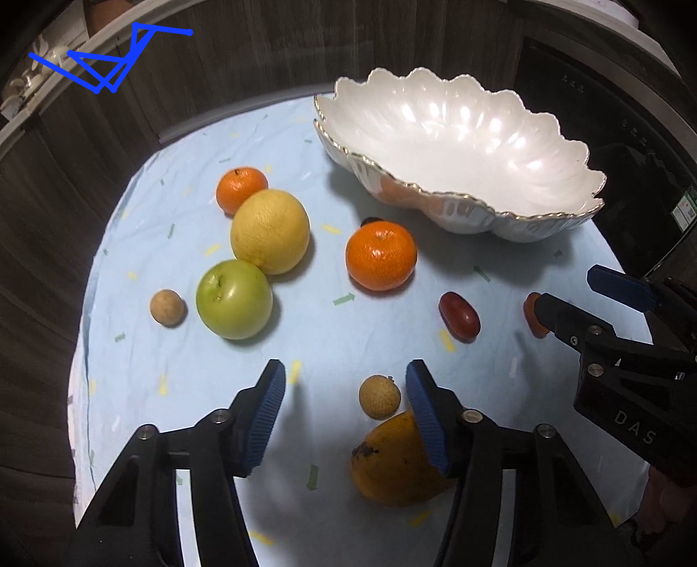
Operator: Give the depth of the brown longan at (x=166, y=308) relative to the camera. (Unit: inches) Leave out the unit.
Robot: 6.3
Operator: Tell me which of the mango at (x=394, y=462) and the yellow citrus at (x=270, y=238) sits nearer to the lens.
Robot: mango
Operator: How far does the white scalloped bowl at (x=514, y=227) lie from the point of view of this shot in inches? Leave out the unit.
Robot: 5.4
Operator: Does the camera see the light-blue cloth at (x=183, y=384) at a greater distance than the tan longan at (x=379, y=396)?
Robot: Yep
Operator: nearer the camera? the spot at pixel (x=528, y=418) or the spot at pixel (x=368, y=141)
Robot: spot at pixel (x=528, y=418)
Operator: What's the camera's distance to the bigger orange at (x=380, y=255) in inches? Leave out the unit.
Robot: 6.1
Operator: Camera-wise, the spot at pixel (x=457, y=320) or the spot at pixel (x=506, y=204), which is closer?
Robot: spot at pixel (x=457, y=320)
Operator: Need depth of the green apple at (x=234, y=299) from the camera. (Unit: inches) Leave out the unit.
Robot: 5.4
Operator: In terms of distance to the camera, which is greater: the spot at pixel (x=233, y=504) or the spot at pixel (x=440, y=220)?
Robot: spot at pixel (x=440, y=220)
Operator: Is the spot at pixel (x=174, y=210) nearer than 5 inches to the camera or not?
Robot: Nope
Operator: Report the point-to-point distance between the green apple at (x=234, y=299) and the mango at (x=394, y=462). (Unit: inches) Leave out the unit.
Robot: 4.5
